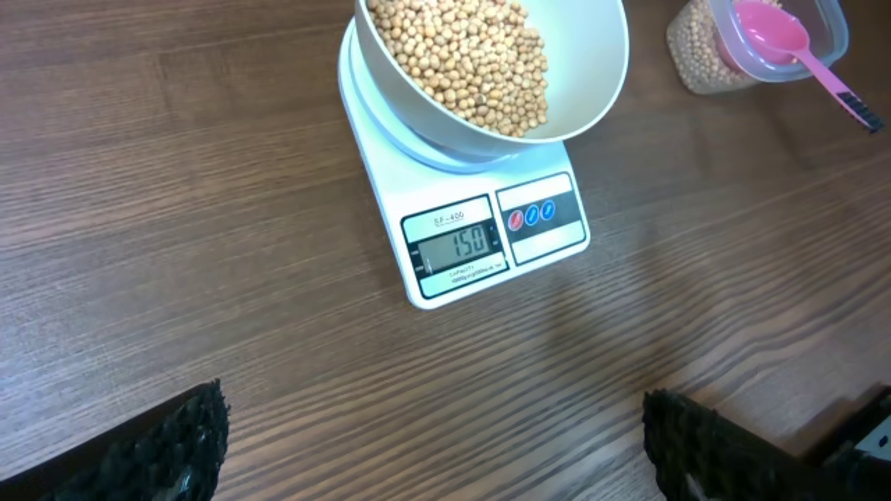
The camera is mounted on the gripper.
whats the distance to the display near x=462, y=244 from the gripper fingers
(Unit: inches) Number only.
8.3
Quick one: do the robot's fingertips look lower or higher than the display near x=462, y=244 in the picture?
lower
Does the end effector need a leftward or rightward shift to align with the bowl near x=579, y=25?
right
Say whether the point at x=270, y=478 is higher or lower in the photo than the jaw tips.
lower
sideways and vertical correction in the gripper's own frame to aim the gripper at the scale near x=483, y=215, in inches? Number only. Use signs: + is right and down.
1.0, 1.6
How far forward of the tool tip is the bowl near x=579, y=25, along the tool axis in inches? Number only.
10.4
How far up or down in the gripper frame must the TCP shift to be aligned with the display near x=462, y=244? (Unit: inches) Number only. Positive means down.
2.2
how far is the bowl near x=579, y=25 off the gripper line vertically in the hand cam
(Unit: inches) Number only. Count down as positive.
-3.0
